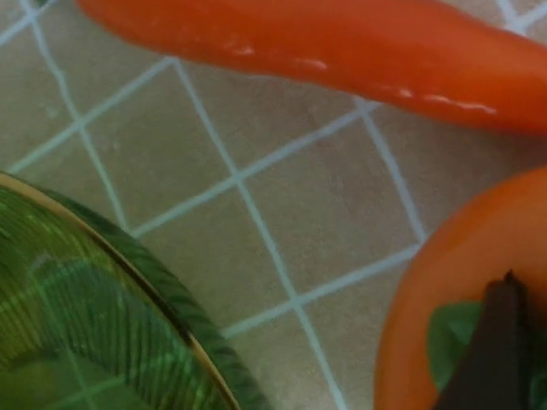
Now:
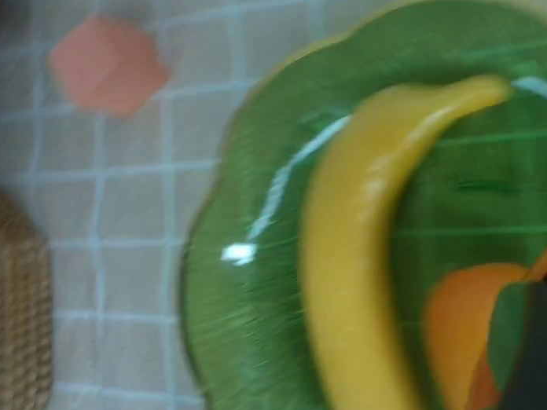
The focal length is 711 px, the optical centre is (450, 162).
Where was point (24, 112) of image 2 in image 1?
out of view
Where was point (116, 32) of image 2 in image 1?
out of view
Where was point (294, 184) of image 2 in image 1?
out of view
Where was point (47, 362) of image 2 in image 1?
out of view
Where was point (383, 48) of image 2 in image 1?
out of view
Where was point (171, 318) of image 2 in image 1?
out of view
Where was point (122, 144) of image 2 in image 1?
out of view
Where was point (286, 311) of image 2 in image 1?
out of view
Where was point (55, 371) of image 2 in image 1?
out of view
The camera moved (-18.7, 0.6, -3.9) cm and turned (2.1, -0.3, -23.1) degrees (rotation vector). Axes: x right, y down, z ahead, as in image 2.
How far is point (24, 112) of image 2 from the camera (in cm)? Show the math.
Same point in image 1: out of view, so can't triangulate
Depth ≈ 43.7 cm
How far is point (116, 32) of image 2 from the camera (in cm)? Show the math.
Same point in image 1: out of view, so can't triangulate
Depth ≈ 36.9 cm
